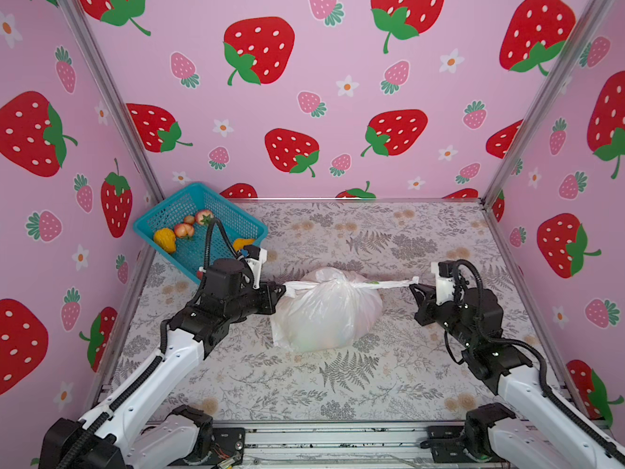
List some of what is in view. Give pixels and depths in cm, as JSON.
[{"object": "yellow fake lemon", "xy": [166, 237], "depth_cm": 106.7}, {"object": "red fake apple", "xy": [187, 231], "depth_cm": 109.7}]
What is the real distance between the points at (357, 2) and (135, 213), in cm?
86.0
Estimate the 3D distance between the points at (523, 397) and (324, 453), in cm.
42.9
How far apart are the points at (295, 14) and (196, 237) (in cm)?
70.4
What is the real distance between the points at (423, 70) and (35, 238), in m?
1.006
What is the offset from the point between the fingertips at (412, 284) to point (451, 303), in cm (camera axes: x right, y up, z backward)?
5.0, -2.5, 10.6
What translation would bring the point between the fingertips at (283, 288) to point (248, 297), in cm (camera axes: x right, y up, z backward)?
-6.2, 0.1, 11.5
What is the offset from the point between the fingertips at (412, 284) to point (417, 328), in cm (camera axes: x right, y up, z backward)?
4.7, -13.5, -10.3
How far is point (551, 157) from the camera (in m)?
0.962
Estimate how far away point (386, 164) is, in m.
1.162
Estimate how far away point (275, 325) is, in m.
0.850
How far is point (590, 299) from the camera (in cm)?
81.8
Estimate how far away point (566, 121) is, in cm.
91.2
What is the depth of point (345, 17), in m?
0.825
